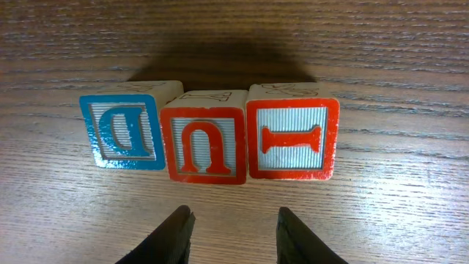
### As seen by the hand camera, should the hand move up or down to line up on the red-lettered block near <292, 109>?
Up

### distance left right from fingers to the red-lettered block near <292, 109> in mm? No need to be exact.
19mm to the right

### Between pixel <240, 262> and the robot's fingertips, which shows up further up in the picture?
The robot's fingertips

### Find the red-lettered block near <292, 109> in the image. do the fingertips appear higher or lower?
Lower

